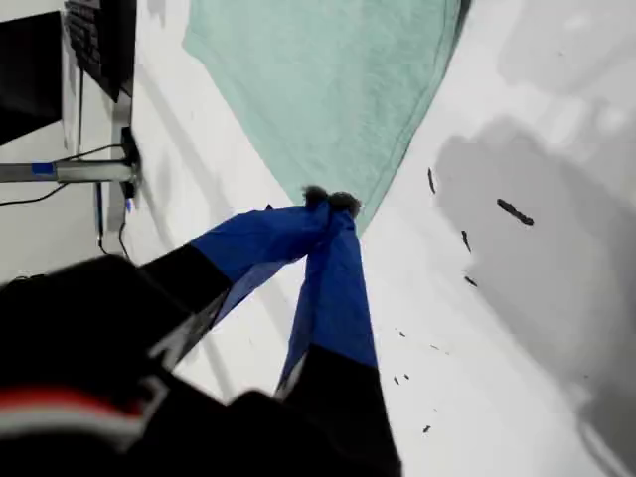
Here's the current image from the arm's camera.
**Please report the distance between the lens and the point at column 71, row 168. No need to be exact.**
25 inches

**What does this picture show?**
A gripper with blue-covered fingers is over a white surface scattered with small dark bits, next to a pale green cloth, with a metal pole and a dark keyboard and screen at the left.

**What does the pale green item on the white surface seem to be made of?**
Fabric

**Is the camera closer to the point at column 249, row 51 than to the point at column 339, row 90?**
nope

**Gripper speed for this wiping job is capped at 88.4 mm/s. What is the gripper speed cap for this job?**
The gripper speed is capped at 88.4 mm/s.

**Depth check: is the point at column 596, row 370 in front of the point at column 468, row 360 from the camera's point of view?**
yep

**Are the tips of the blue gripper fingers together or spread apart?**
Together

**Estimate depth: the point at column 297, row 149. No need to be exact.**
12 inches

